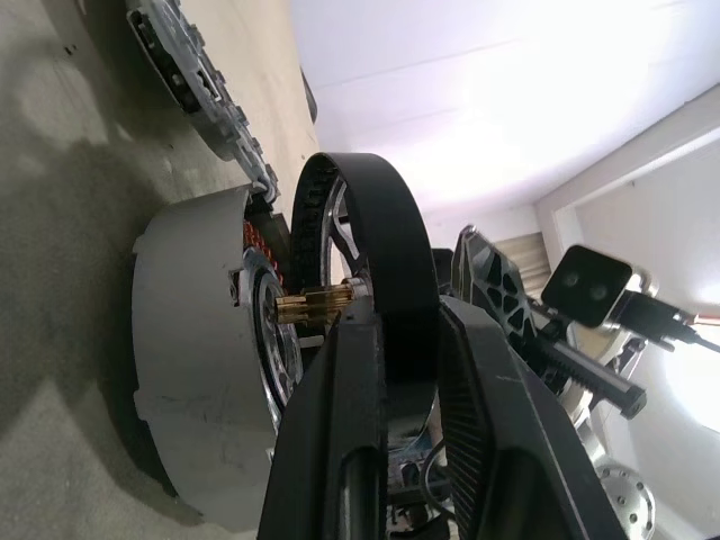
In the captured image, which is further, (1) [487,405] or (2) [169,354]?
(2) [169,354]

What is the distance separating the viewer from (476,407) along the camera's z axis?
6.4 cm

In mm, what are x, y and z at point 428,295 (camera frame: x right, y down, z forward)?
(14, 5, 89)

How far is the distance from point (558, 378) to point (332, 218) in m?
0.125

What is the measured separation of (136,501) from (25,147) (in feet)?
0.264

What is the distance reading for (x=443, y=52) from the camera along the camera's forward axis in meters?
1.010

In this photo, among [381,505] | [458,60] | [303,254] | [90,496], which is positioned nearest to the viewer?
[381,505]

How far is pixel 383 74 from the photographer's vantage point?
1.061 m

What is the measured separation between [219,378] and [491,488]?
0.063m

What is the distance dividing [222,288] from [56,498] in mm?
50

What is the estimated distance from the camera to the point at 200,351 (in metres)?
0.100

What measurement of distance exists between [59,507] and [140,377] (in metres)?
0.028

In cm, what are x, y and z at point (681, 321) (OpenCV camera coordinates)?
(15.2, 2.3, 20.9)

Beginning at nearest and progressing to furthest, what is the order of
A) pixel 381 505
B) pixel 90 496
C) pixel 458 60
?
1. pixel 381 505
2. pixel 90 496
3. pixel 458 60

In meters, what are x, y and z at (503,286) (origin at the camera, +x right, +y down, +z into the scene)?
(0.059, 0.006, 0.182)

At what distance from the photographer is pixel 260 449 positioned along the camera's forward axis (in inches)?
4.03

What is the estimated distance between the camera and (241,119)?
0.479 ft

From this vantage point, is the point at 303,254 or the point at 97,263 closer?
the point at 97,263

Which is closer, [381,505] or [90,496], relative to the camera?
[381,505]

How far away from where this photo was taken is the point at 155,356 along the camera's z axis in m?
0.100

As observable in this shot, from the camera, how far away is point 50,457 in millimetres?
81

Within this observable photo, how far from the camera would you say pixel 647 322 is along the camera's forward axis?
21.5 centimetres
